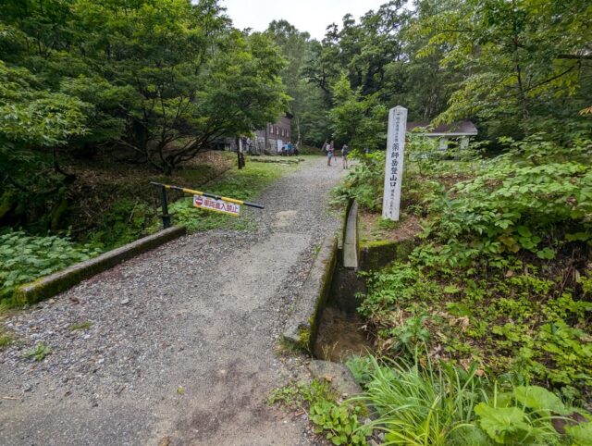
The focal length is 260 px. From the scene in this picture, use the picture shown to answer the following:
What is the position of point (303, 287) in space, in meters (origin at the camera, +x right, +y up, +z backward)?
(0.10, -0.80, -3.25)

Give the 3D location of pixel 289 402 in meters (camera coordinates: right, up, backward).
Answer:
(-0.04, -1.30, -1.89)

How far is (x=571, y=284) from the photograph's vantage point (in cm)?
302

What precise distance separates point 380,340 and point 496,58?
6.75 m

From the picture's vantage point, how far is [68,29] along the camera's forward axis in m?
6.59

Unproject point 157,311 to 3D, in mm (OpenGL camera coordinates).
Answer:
(-1566, -1000, -2969)

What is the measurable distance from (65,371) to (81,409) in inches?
19.9

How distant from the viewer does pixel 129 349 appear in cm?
241

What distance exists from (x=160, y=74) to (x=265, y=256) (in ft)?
18.3

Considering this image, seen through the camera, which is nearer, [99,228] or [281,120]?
[99,228]

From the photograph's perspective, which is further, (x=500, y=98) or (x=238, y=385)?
(x=500, y=98)

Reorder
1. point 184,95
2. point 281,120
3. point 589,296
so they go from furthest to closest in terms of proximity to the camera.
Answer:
point 281,120, point 184,95, point 589,296

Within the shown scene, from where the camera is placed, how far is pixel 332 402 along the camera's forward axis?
1874 mm

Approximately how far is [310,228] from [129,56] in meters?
6.62

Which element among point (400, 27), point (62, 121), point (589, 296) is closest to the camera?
point (589, 296)

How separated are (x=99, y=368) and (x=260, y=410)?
4.74 ft

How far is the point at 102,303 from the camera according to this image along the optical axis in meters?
3.10

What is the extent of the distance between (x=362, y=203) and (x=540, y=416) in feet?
15.5

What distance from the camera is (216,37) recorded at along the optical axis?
7965 mm

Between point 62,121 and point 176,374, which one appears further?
point 62,121

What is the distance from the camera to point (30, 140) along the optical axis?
443 cm

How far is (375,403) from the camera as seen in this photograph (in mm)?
1823

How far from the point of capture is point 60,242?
4.14 metres
